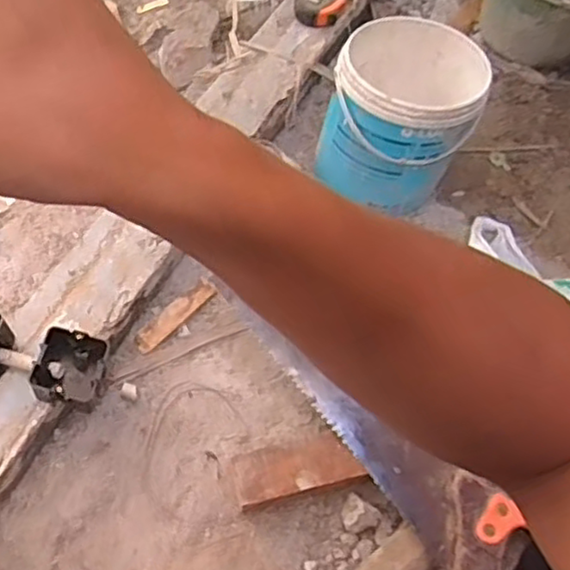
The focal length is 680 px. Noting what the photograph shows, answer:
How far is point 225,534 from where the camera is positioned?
27.04 inches

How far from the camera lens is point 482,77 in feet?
2.81

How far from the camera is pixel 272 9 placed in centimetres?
107.5

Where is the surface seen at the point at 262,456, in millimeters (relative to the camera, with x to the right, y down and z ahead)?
(-30, 172, 701)

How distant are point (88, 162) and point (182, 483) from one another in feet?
1.95

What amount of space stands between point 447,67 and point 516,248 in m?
0.25

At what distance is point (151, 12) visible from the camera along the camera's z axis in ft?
3.70

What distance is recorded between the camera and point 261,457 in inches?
27.60

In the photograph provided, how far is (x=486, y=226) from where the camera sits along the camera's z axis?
91.2cm

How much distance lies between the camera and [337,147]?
89.8 cm

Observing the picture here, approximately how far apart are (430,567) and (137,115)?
24.67 inches

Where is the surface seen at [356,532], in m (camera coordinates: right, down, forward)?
(0.062, 0.245, 0.716)

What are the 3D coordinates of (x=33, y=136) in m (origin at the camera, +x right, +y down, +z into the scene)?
(-0.066, -0.039, 0.166)

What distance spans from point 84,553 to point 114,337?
0.23 meters

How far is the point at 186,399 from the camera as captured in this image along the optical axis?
0.77 metres

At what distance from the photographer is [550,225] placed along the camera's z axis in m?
0.95

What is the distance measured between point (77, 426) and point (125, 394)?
0.06 meters
